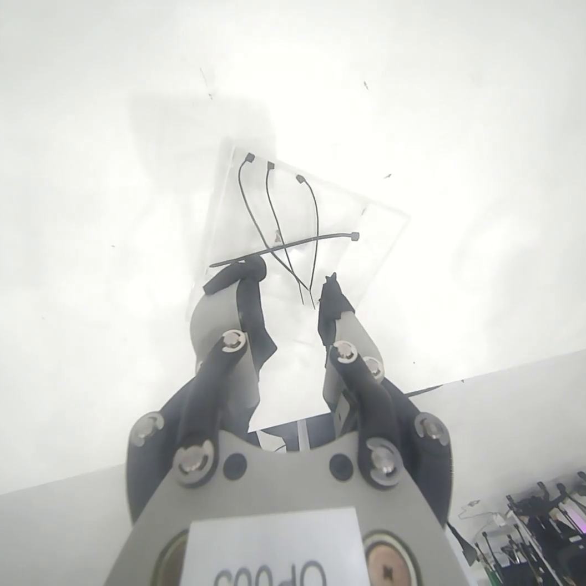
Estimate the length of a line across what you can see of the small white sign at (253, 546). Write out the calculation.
True size ≈ 3.3 cm
Endpoints: (187, 546), (362, 546)
Apparent size = 362 − 187 = 175 px
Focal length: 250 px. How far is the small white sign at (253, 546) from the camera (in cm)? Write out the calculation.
Distance = focal length × true size ÷ apparent size = 250 × 3.3 ÷ 175 = 4.7 cm
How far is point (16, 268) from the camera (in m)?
0.15
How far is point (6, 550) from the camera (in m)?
1.71
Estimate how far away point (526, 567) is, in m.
3.27
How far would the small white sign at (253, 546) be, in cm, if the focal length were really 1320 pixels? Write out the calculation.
Distance = focal length × true size ÷ apparent size = 1320 × 3.3 ÷ 175 = 24.9 cm
